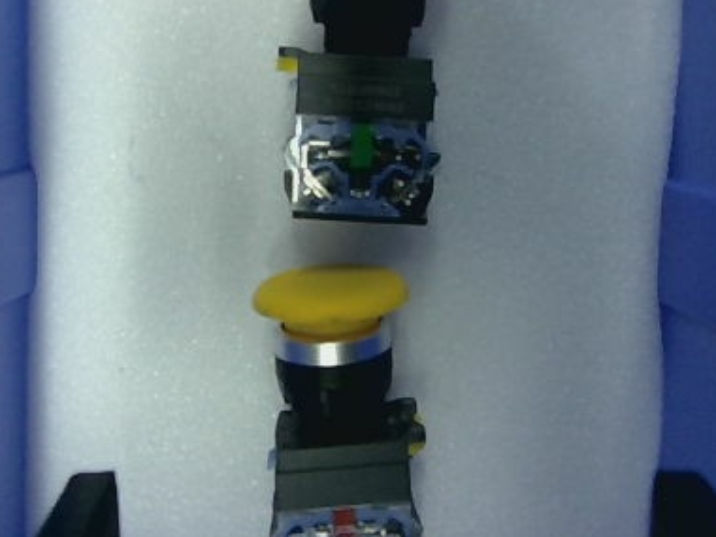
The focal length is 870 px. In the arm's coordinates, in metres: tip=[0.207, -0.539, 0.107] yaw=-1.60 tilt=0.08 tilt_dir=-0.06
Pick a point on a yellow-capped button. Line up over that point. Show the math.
Yellow-capped button: pixel (330, 436)
Going straight down, the gripper lands at: (377, 403)
Error right in the picture ≈ -0.012 m
Error up in the picture ≈ -0.007 m
Picture right, in the arm's axes = (cos(yaw), sin(yaw)) = (cos(-1.60), sin(-1.60)) = (-0.029, -1.000)
Picture up, in the arm's axes = (-sin(yaw), cos(yaw)) = (1.000, -0.029)
Move = error right * picture right + error up * picture up = -0.012 * (-0.029, -1.000) + (-0.007) * (1.000, -0.029) = (-0.007, 0.012) m
Goal = tip + move = (0.207, -0.539) + (-0.007, 0.012) = (0.200, -0.527) m
Distance to move = sqrt((-0.007)^2 + 0.012^2) = 0.014 m
Lined up already (within 0.02 m)? 0.014 < 0.02, so yes
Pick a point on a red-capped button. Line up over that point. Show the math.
Red-capped button: pixel (370, 97)
Going straight down, the gripper lands at: (377, 403)
Error right in the picture ≈ 0.000 m
Error up in the picture ≈ 0.074 m
Picture right, in the arm's axes = (cos(yaw), sin(yaw)) = (cos(-1.60), sin(-1.60)) = (-0.029, -1.000)
Picture up, in the arm's axes = (-sin(yaw), cos(yaw)) = (1.000, -0.029)
Move = error right * picture right + error up * picture up = 0.000 * (-0.029, -1.000) + 0.074 * (1.000, -0.029) = (0.074, -0.002) m
Goal = tip + move = (0.207, -0.539) + (0.074, -0.002) = (0.281, -0.541) m
Distance to move = sqrt(0.074^2 + (-0.002)^2) = 0.074 m
Lined up already (within 0.02 m)? 0.074 >= 0.02, so no
